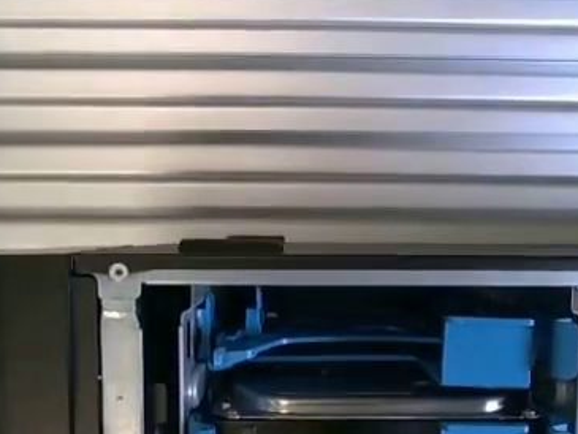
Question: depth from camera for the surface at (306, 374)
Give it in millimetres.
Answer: Roughly 198 millimetres.

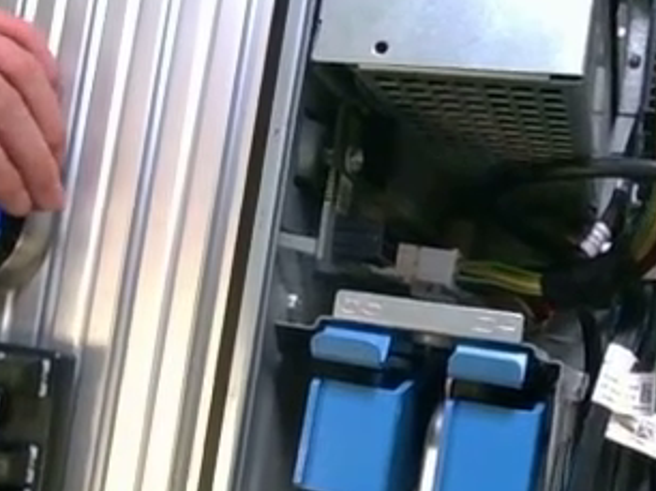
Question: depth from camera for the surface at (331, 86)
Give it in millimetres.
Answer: Roughly 213 millimetres.

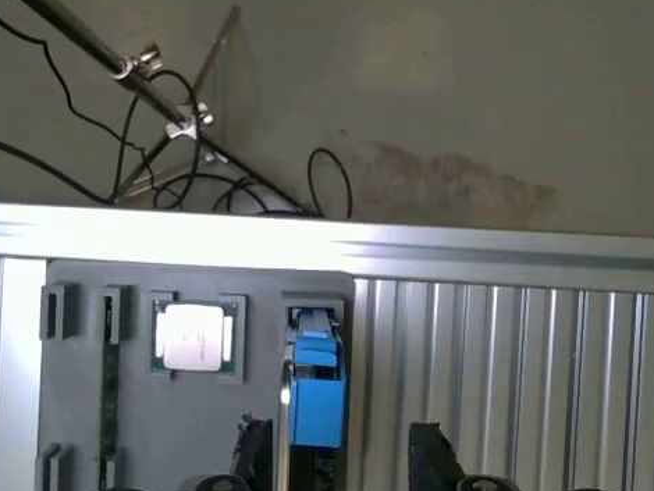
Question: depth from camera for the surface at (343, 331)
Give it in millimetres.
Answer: Roughly 368 millimetres.

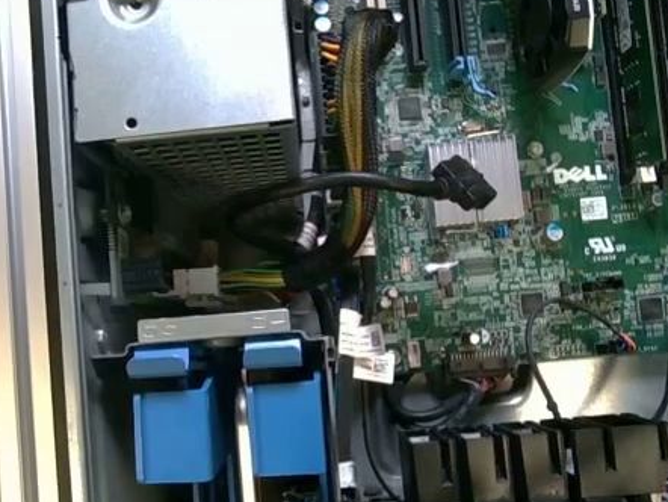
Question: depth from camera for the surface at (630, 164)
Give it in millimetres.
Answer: Roughly 310 millimetres.

